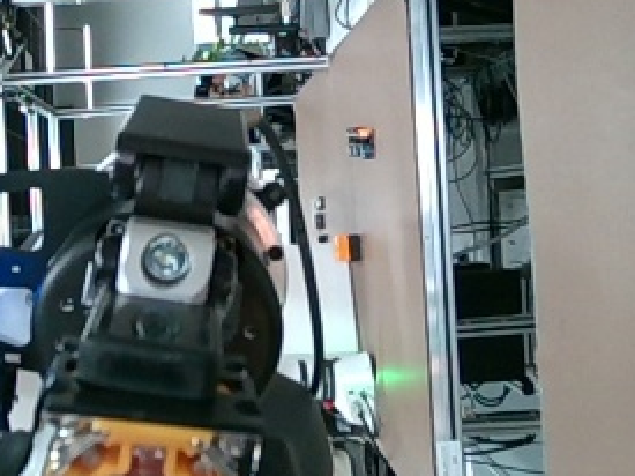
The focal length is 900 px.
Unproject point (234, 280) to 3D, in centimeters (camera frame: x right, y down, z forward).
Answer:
(-1.7, 0.8, 18.1)

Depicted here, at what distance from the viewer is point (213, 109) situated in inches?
8.07

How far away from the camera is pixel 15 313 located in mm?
301

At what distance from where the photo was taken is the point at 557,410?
123.5 centimetres

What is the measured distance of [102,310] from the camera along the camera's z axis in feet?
0.50

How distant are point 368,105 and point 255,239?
2.25 metres

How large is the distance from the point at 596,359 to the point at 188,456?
1026 millimetres

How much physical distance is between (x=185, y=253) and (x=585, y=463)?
1.08m

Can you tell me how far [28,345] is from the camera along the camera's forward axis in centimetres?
29.8

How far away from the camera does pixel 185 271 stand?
162mm

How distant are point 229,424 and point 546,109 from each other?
1.12 meters

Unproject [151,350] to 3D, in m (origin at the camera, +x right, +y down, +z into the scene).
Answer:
(-0.027, 0.018, 0.145)

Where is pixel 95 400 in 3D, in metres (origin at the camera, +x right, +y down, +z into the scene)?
(-0.035, 0.025, 0.138)

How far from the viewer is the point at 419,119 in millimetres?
1927

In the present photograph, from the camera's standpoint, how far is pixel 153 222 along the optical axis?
0.17 metres

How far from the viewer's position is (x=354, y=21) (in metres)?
2.62
